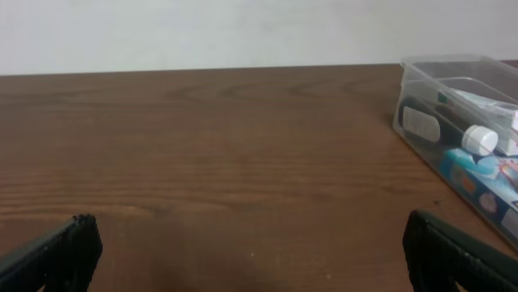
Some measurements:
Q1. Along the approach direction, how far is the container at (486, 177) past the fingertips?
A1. Around 185 mm forward.

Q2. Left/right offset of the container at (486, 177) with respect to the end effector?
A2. Something like 240 mm right.

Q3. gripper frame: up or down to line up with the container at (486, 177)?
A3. The gripper should go down.

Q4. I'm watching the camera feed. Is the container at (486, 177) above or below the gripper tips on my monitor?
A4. The container at (486, 177) appears above the gripper tips in the camera image.

